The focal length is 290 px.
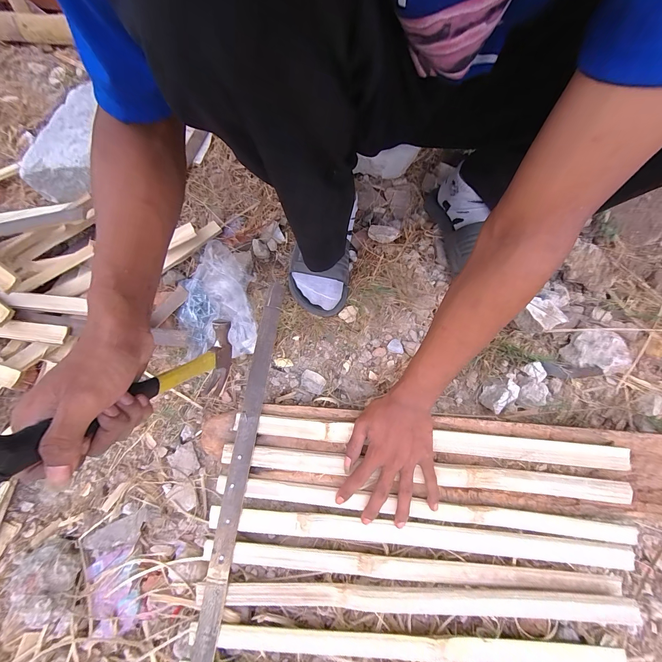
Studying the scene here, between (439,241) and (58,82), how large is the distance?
0.942 m

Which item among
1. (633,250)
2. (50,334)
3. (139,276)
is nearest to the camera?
(139,276)

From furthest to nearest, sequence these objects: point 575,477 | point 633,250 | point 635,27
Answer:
point 633,250, point 575,477, point 635,27

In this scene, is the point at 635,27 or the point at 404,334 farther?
the point at 404,334

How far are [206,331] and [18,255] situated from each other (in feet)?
1.132

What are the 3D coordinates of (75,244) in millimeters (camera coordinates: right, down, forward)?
(-475, -161, 545)

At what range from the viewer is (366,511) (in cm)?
37.9

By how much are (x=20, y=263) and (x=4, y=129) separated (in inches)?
15.97

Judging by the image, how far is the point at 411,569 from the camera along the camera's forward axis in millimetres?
377

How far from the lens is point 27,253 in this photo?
1.646 feet

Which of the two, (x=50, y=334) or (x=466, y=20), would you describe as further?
(x=50, y=334)

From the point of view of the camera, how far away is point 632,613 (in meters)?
0.336

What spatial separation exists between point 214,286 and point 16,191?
490 mm

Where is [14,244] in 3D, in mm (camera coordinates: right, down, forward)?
(-531, -145, 492)

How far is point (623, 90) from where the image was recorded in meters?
0.166

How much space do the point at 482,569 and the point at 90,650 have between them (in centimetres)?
52.2

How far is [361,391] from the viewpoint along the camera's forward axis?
487 millimetres

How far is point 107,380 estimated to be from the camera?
213 millimetres

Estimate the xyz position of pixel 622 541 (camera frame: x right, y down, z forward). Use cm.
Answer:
(35.3, 25.5, 35.4)

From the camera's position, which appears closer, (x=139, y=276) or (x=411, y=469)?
(x=139, y=276)

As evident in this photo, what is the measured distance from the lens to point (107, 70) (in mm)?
225

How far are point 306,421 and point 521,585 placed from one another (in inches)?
13.22

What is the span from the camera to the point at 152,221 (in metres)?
0.280
